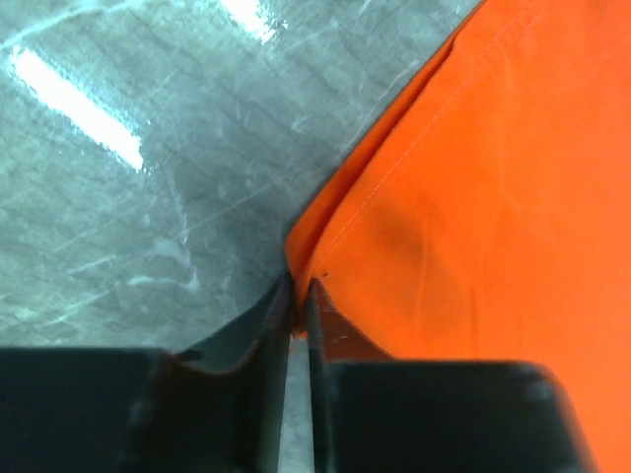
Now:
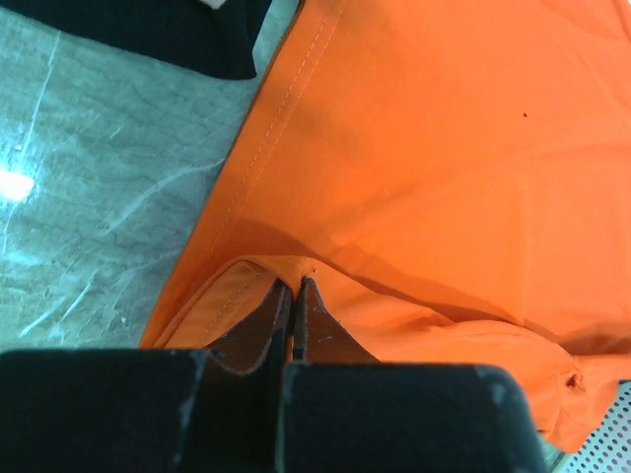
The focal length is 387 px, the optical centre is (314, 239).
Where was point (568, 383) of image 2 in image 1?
out of view
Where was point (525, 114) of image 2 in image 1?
out of view
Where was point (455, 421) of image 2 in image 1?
on the gripper
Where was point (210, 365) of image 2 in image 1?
on the gripper
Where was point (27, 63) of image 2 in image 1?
out of view
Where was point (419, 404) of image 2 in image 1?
on the gripper
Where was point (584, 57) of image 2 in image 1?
out of view
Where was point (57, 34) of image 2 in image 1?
out of view
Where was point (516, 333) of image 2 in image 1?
out of view
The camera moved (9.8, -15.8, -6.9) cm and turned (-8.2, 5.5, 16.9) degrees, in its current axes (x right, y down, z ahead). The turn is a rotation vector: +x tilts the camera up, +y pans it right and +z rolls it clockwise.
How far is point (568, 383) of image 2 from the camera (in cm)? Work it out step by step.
Match in image 1: out of view, so can't triangulate
Depth by eye: about 40.8 cm
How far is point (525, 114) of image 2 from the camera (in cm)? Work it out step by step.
Match in image 1: out of view, so can't triangulate
Depth by eye: about 24.4 cm
